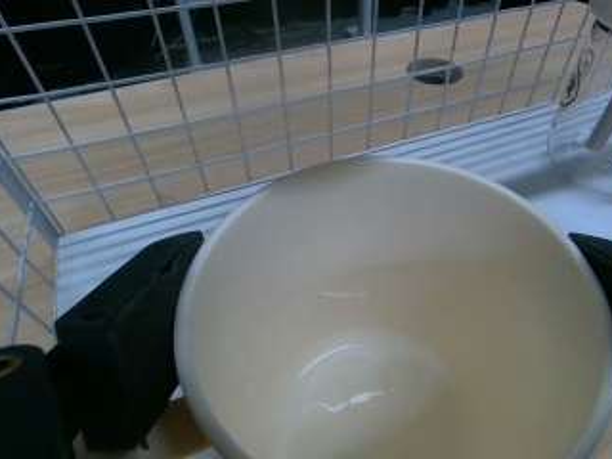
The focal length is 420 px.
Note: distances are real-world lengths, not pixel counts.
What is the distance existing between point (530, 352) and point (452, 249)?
0.029m

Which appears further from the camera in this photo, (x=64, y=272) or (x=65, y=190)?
(x=65, y=190)

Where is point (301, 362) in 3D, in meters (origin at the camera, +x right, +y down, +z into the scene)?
(-0.001, 0.034, 0.108)

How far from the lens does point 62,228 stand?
0.232 meters

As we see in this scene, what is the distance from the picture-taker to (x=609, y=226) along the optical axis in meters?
0.204

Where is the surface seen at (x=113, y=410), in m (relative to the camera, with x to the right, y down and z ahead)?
(-0.030, 0.028, 0.067)

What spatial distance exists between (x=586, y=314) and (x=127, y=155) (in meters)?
0.285

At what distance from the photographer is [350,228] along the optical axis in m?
0.104

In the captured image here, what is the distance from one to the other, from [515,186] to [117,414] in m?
0.226

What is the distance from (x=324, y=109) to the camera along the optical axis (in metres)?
0.310

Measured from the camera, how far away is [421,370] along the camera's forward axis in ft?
0.350

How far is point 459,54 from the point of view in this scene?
37.1cm

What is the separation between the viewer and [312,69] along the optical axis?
358 mm

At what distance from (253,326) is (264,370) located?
0.011 meters

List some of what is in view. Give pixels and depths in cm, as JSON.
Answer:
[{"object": "cream bowl", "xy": [394, 316], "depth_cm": 11.4}]

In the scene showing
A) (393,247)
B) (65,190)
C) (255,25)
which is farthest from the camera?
(255,25)

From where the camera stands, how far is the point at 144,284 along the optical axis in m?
0.074

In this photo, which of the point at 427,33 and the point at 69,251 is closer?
the point at 69,251
